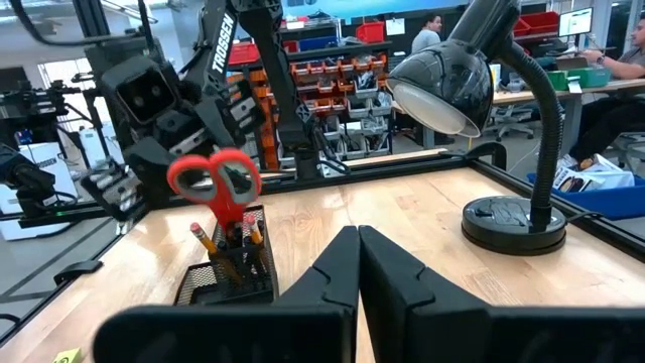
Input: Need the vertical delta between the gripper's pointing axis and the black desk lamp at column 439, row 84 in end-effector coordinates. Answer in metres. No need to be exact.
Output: Move 0.03 meters up.
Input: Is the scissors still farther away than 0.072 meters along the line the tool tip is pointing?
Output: yes
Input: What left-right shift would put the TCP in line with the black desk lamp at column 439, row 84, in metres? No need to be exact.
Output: Approximately 0.11 meters to the right.
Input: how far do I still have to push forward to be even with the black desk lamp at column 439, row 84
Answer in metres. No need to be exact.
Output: The black desk lamp at column 439, row 84: 0.26 meters.
